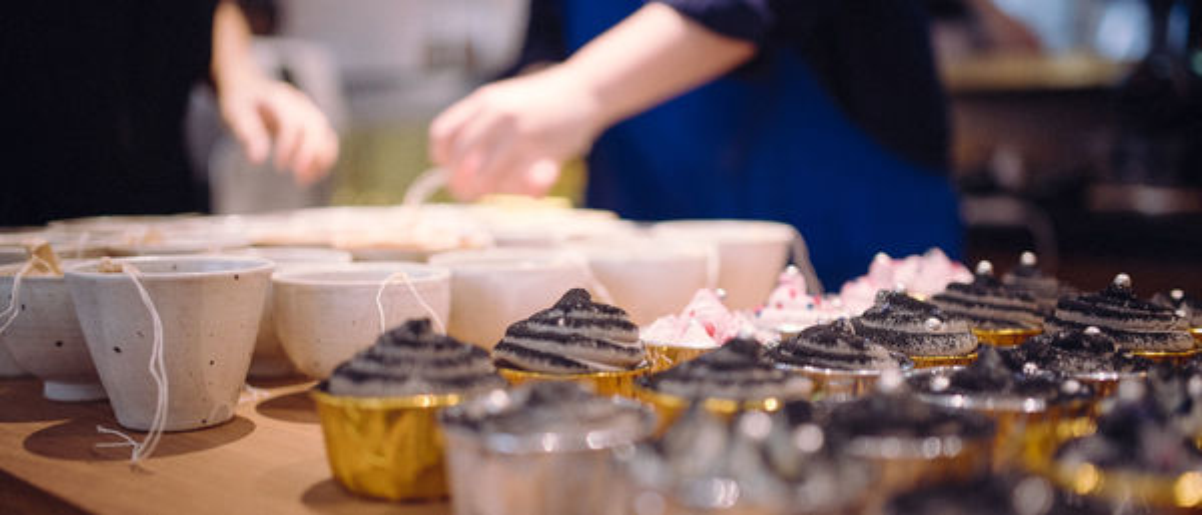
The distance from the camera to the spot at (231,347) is 71 centimetres.
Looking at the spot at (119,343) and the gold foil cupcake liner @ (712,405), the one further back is the spot at (119,343).
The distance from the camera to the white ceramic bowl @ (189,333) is 69 centimetres.
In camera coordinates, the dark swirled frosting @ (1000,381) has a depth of 60 centimetres.
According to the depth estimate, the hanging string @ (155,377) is 68 centimetres from the camera.
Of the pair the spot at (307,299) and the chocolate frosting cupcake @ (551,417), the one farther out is the spot at (307,299).
